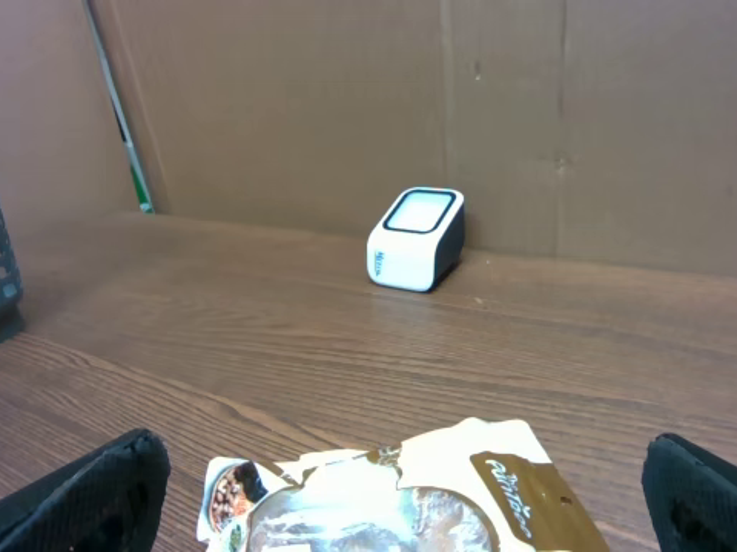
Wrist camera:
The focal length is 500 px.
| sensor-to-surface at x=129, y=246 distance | 85.1 cm |
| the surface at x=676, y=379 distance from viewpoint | 38.0 cm |
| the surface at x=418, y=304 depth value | 55.0 cm |
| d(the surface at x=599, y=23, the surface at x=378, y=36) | 27.0 cm |
